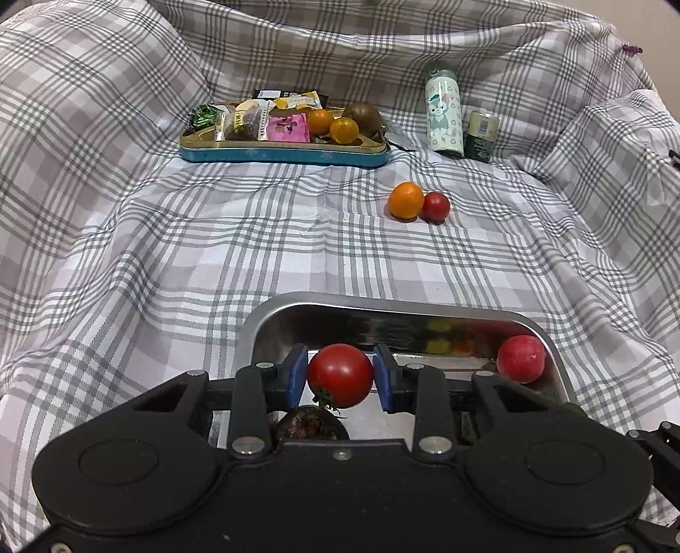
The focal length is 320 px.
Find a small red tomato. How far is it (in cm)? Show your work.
Position in the image: (436, 206)
Opposite edges: (432, 224), (439, 192)
Size in pixels = √((439 − 432)² + (224 − 192)²) = 33 px
True size ≈ 3.7 cm
Distance from the camera = focal length × true size ÷ size in pixels = 320 × 3.7 ÷ 33 = 35.9 cm
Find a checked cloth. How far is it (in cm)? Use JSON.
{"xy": [213, 238], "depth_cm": 28.0}
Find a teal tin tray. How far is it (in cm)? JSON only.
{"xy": [279, 152], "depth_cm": 39.3}
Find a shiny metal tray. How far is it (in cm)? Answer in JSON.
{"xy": [383, 303], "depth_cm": 23.4}
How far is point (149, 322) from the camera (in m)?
0.198
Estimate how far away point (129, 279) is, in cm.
19.1
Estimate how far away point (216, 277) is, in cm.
24.7
